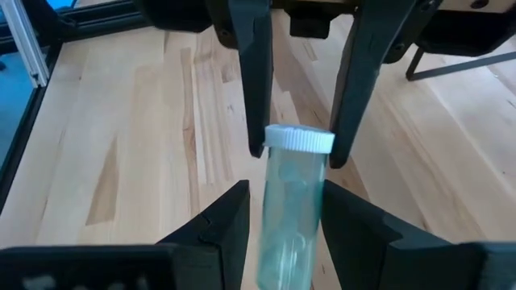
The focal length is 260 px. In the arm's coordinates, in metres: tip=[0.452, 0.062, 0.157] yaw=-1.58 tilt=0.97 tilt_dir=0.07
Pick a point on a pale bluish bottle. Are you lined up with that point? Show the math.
Pale bluish bottle: pixel (292, 200)
Where the gripper would land if it went straight down: (288, 188)
Gap right in the image ≈ 0.001 m
Gap up in the image ≈ -0.010 m
Image right, in the arm's axes = (cos(yaw), sin(yaw)) = (cos(-1.58), sin(-1.58)) = (-0.009, -1.000)
Image up, in the arm's axes = (-sin(yaw), cos(yaw)) = (1.000, -0.009)
Move = gap right × image right + gap up × image up = 0.001 × (-0.009, -1.000) + (-0.010) × (1.000, -0.009) = (-0.010, -0.001) m
Goal = tip + move = (0.452, 0.062) + (-0.010, -0.001) = (0.442, 0.061) m
Length of the move = √((-0.010)² + (-0.001)²) = 0.010 m
Lined up (within 0.02 m)? 0.010 < 0.02, so yes
